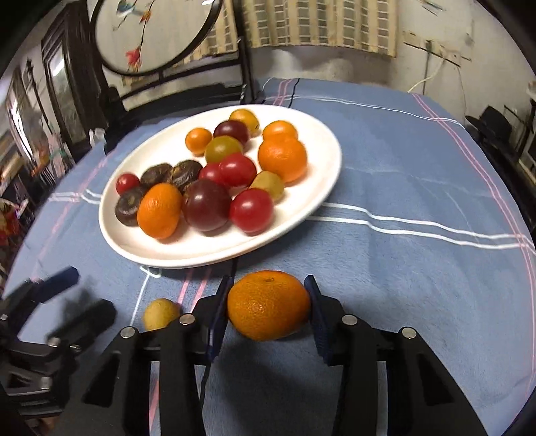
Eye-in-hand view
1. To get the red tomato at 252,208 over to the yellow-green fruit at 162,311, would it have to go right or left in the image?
Left.
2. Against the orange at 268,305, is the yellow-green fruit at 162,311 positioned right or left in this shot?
Left.
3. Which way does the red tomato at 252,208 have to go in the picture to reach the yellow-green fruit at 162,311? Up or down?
Down.
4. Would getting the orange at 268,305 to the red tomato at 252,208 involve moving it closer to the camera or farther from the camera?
Farther.
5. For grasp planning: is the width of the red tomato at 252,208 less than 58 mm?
Yes.
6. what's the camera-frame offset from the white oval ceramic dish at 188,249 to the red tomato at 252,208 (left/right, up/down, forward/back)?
Right 51 mm; up 29 mm; back 16 mm.
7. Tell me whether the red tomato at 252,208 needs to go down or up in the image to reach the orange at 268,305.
Down.
